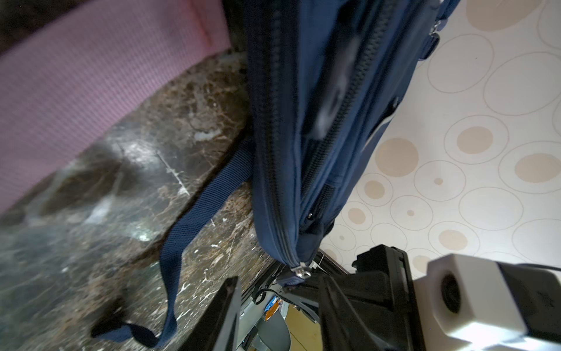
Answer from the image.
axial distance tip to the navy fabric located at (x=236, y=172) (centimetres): 5.2
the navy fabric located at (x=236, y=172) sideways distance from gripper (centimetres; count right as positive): -2.7
